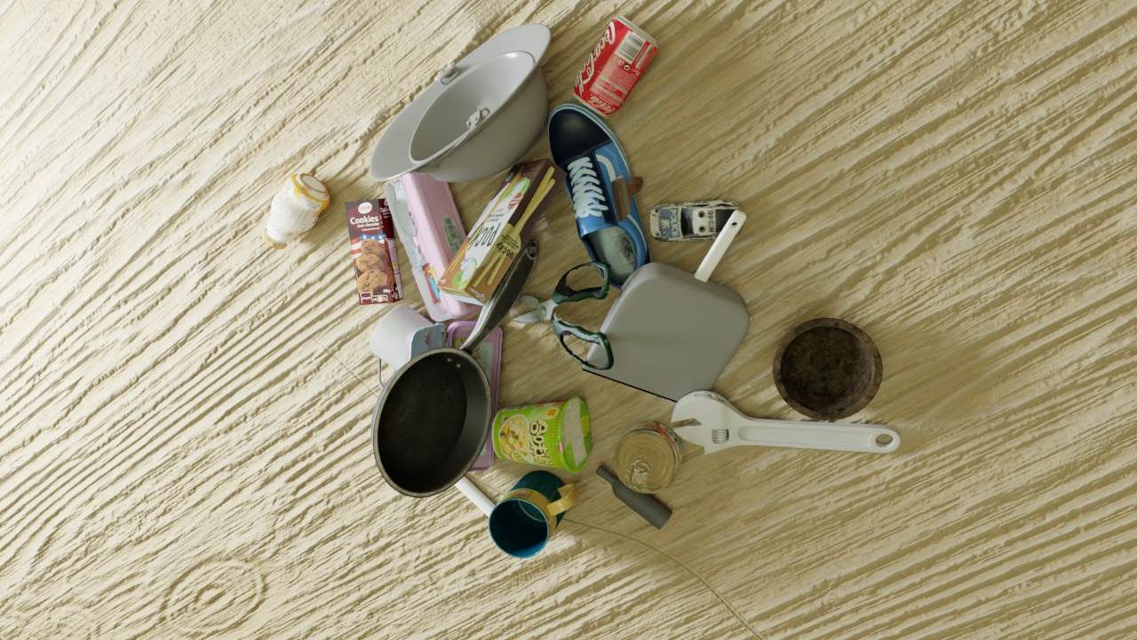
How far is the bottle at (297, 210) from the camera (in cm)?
112.0
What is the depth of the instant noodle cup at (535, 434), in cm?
107.4
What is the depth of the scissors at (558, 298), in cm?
101.8
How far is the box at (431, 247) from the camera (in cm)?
107.2
